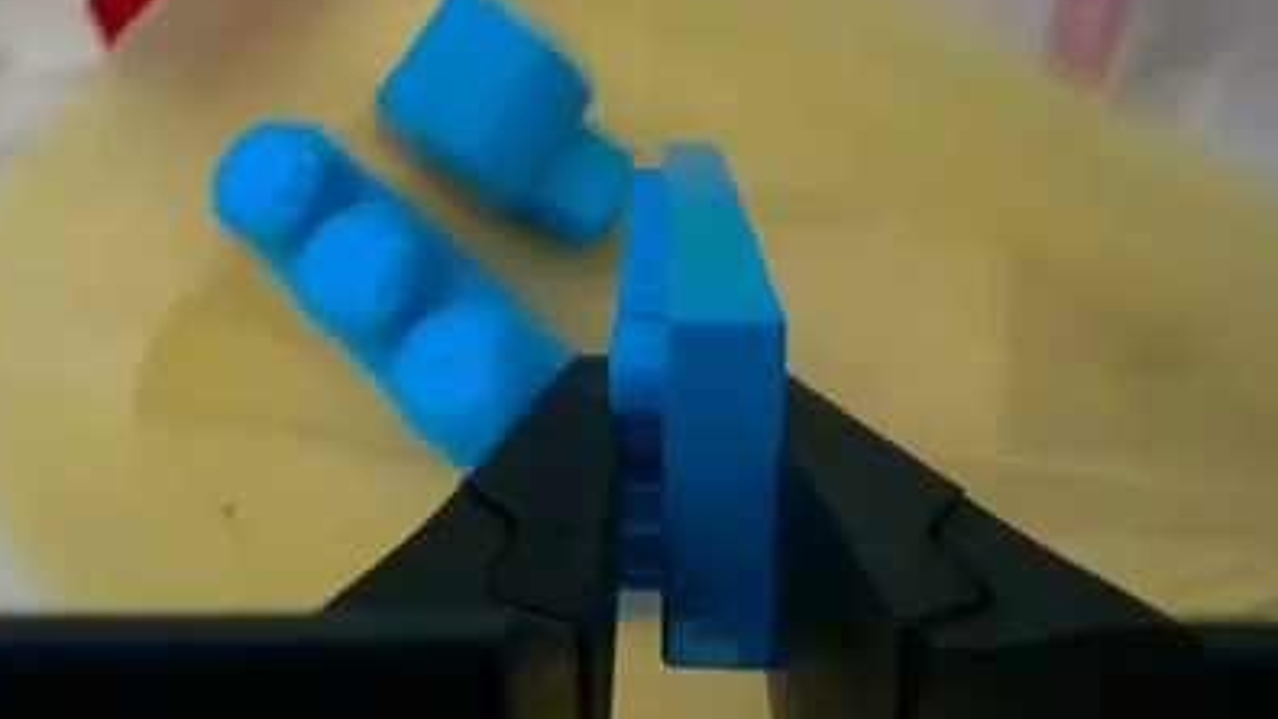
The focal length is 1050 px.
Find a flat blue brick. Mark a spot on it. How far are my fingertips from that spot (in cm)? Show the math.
Where the fingertips would meet: at (685, 403), depth ≈ 10.9 cm
Flat blue brick: at (697, 390), depth ≈ 8.2 cm
Ahead = object depth - fingertip depth = 8.2 - 10.9 = -2.7 cm
Right of the fingertips ≈ -0.2 cm
Down from the fingertips ≈ -0.6 cm
Straight-line distance = sqrt(ahead^2 + right^2 + down^2) = sqrt((-2.7)^2 + (-0.2)^2 + (-0.6)^2) = 2.8 cm
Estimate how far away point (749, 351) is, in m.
0.082
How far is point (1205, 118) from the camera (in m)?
0.229
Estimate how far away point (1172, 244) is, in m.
0.216
